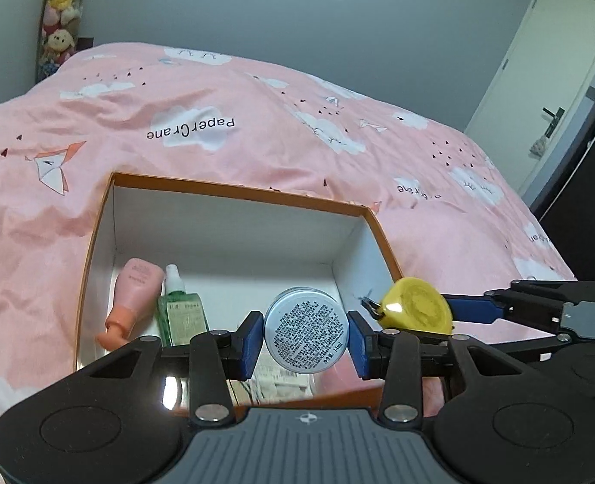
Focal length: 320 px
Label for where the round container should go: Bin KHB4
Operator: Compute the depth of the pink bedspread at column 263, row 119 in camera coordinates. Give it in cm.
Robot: 60.2 centimetres.
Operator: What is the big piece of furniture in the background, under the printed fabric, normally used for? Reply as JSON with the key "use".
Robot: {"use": "sleeping"}
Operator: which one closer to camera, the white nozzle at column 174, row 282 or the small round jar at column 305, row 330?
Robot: The small round jar.
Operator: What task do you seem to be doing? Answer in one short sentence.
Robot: I seem to be moving small items into or out of an open box.
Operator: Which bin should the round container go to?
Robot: Bin KHB4
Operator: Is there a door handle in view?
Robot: Yes, at the upper right.
